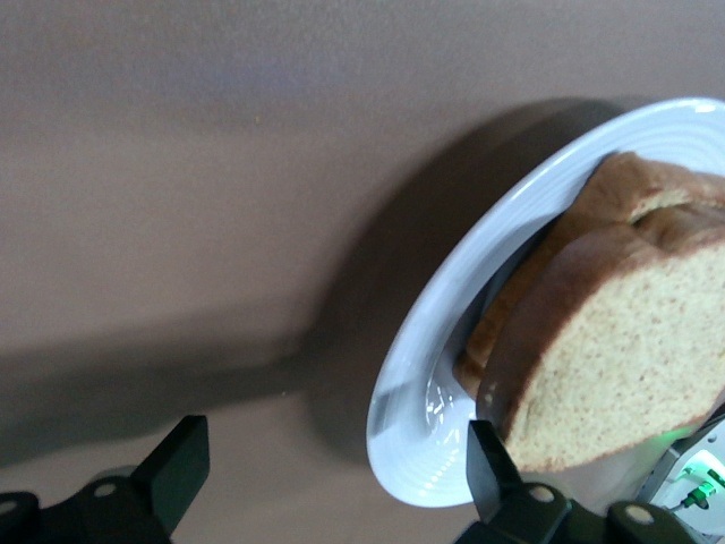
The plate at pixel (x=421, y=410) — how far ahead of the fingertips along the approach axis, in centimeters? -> 2.7 cm
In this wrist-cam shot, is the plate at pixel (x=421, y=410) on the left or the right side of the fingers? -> right
